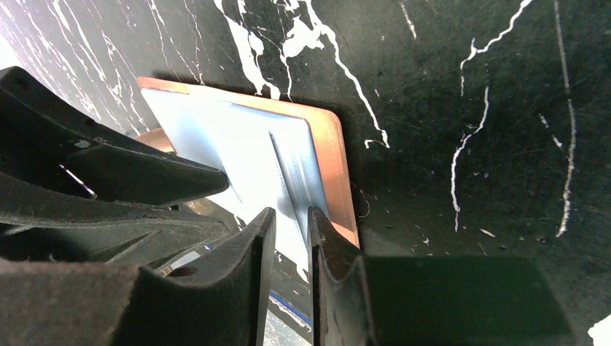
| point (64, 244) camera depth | 5.9 inches |
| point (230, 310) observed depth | 2.7 inches |
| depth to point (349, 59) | 3.9 inches |
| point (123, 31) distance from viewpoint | 7.6 inches |
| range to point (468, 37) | 2.9 inches |
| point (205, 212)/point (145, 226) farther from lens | point (205, 212) |
